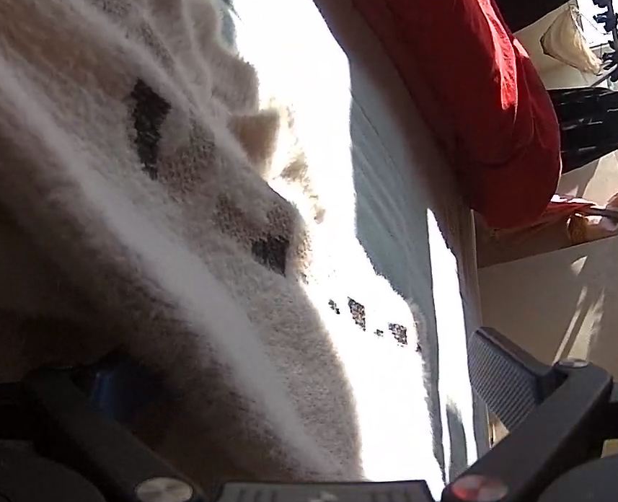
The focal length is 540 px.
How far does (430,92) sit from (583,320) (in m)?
1.37

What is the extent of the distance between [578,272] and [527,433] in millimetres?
2015

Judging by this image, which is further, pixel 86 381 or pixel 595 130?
pixel 595 130

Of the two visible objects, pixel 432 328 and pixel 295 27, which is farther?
pixel 432 328

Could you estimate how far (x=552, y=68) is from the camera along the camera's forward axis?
93.26 inches

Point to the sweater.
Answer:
(3, 81)

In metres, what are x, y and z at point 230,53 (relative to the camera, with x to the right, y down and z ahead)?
(-0.044, -0.109, 0.283)

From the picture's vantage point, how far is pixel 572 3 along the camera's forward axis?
2114mm

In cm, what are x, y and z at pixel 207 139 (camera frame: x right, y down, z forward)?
(-4.0, -4.3, 20.5)

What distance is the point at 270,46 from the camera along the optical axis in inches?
14.42

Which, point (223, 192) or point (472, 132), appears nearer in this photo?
point (223, 192)

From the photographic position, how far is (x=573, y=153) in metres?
1.95

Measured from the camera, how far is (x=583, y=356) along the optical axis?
1666 millimetres

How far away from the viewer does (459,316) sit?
72.2 cm

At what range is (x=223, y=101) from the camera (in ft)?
0.90

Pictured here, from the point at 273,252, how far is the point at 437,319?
0.40 m

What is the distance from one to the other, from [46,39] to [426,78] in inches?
25.77

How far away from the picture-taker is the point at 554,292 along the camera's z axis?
6.063 feet
